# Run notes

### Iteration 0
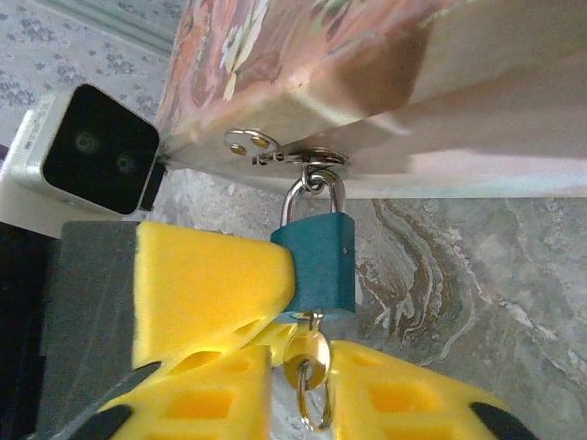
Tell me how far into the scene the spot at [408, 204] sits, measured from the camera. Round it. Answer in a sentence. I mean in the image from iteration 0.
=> The spot at [408, 204] sits about 15 cm away.

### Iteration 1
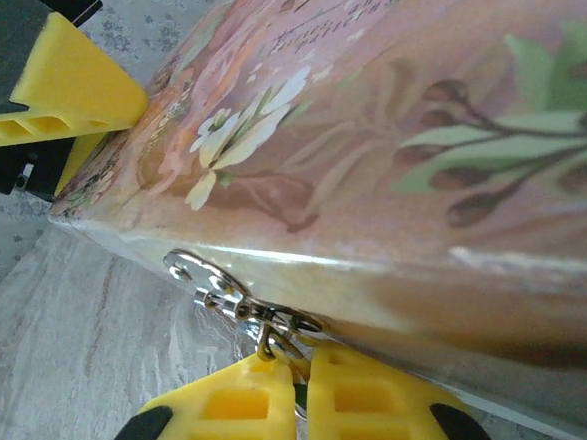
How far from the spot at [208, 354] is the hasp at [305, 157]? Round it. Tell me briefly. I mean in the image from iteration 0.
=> 6 cm or so.
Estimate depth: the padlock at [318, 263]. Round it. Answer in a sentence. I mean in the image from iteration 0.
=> I'd estimate 9 cm.
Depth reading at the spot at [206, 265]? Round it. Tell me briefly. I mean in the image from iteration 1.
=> 7 cm.
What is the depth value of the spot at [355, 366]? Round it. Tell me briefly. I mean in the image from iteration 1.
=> 8 cm, roughly.
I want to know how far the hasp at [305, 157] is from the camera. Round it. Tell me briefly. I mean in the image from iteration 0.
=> About 11 cm from the camera.
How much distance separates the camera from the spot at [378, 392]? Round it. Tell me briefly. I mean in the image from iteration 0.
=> About 7 cm from the camera.
